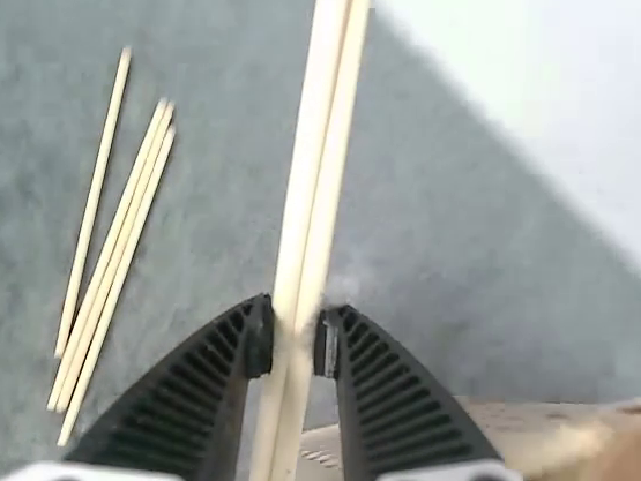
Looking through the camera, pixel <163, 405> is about 9 centimetres away.
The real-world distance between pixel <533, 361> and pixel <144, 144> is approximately 32 centimetres.
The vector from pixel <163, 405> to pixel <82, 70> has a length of 32 centimetres.
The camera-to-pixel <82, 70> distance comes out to 34 centimetres.
